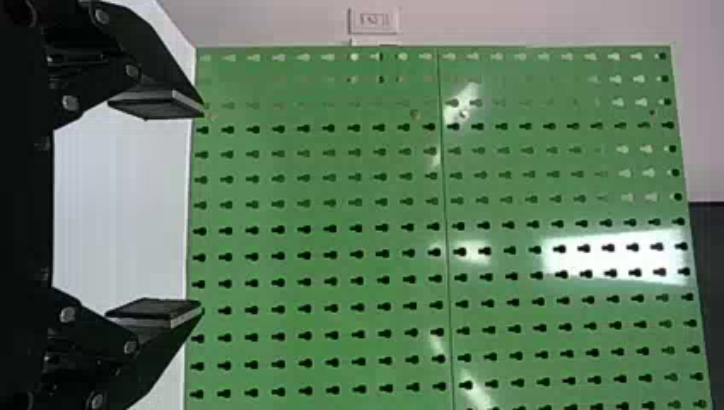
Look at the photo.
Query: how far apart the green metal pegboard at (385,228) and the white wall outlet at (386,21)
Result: 0.537m
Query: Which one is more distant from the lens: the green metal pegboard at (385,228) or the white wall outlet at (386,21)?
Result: the white wall outlet
